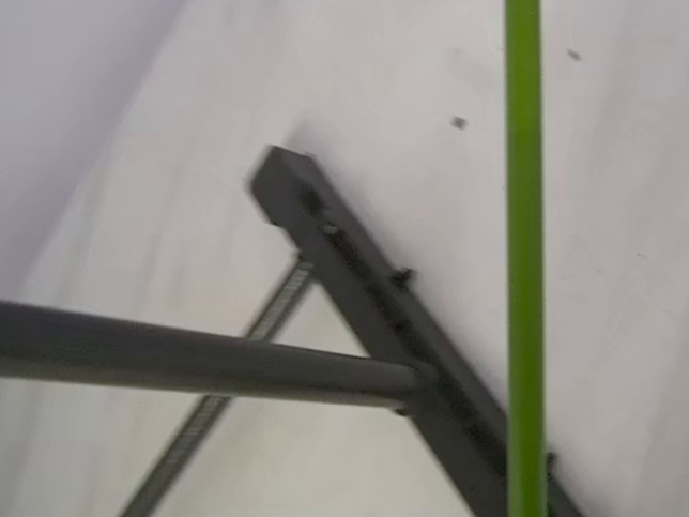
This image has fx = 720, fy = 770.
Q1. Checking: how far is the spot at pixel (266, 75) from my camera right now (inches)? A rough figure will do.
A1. I'd say 17 in.

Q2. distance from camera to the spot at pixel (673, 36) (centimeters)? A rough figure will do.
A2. Around 26 cm.

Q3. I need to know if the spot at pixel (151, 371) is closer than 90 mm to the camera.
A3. No

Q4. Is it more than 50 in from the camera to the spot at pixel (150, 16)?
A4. No

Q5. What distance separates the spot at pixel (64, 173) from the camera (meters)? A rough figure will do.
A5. 0.58 m from the camera.

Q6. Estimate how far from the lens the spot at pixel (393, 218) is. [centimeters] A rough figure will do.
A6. 35 cm, roughly.

